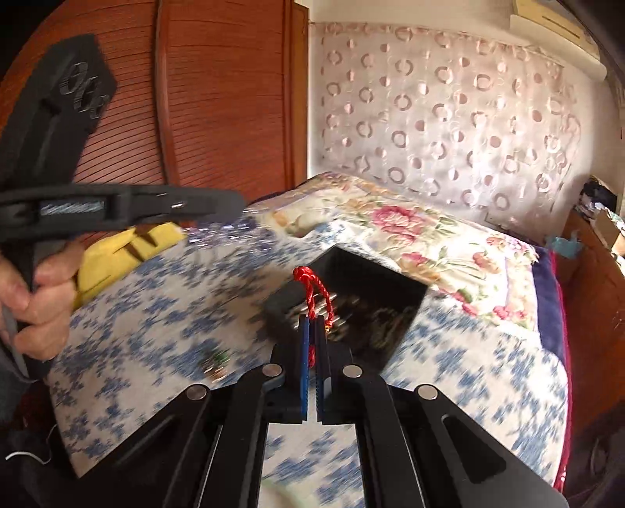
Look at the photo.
Depth estimate for the spot at pixel x=338, y=180, please.
1.35m

Of the spot at pixel x=130, y=174 and the spot at pixel x=445, y=109, is the latter farther from the camera? True or false?
true

which of the spot at pixel x=265, y=190 and the spot at pixel x=148, y=367 does the camera see from farther away
the spot at pixel x=265, y=190

What's the camera's distance to the spot at pixel x=117, y=224?
0.07m

Could you estimate how far the spot at pixel x=408, y=169 is from the camera?
1.80m

How far are the spot at pixel x=148, y=367 and the spot at pixel x=265, y=190 from each other?
1.16m

